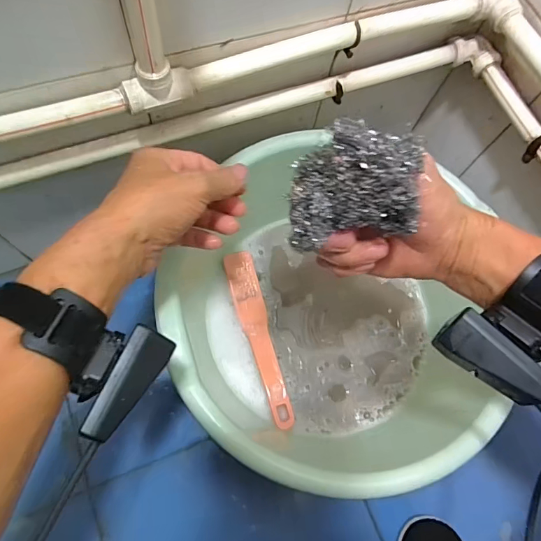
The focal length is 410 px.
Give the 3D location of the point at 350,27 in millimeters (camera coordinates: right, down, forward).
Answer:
(75, -228, 387)

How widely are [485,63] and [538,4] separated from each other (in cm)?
6.6

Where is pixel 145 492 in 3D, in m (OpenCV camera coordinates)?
(-0.149, 0.264, 0.491)

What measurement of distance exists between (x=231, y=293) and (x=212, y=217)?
0.19m

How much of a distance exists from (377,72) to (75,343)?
0.40 meters

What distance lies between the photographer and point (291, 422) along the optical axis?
1.632 feet

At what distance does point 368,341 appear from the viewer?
55.1 centimetres

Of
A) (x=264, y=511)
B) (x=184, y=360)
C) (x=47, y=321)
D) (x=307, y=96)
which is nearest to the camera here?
(x=47, y=321)

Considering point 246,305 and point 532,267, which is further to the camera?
point 246,305

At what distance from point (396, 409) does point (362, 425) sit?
0.158 feet

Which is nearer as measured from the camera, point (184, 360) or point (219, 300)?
point (184, 360)

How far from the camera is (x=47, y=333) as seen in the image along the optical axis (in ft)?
0.68

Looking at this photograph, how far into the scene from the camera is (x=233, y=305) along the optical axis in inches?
21.08

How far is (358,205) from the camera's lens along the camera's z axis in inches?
9.30

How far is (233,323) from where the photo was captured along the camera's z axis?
0.53 m

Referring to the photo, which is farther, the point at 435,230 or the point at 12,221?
the point at 12,221

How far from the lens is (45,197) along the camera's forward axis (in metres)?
0.46

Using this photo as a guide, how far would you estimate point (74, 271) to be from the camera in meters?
0.23

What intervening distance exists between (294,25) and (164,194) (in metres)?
0.23

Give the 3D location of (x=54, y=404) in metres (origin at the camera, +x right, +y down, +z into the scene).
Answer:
(-0.111, 0.069, 0.212)

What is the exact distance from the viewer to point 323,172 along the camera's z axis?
0.795ft

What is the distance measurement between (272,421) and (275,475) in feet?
0.43

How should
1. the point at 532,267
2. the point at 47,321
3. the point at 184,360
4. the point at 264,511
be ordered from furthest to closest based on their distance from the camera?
the point at 264,511
the point at 184,360
the point at 532,267
the point at 47,321
